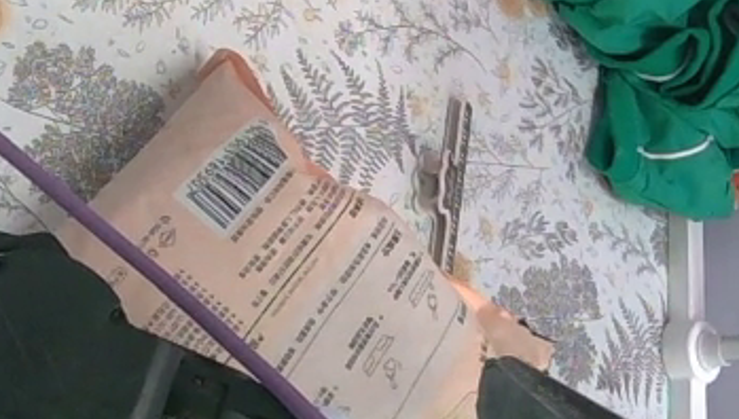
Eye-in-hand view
How far into the scene is point <458, 377>, counting from the camera? No need to be exact.
Answer:
440 millimetres
In three-dimensional space, how far apart are point <73, 58> and point <458, 377>? No need to be exact.
Answer:
249 millimetres
Looking at this photo, what's the depth of point <73, 58>? No need to be exact.
Answer:
451 millimetres
Tell me if point <392, 176> is farther away than point <253, 94>. True or false?
Answer:
true
In this photo, does point <20, 11> lie less than 800 millimetres from the point the shot was taken from? True or false?
Answer:
true
Straight-line distance, point <392, 176> to point <253, 94>? No need to be exact.
Answer:
163 millimetres
Range to point <282, 189>? No need to be exact.
Answer:
427 millimetres
